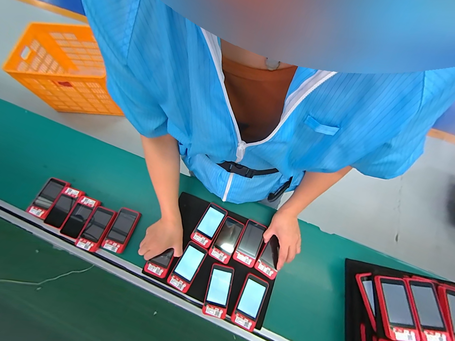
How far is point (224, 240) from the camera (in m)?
0.548
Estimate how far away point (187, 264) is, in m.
0.519
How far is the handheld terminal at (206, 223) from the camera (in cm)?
56.6
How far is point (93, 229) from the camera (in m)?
0.556
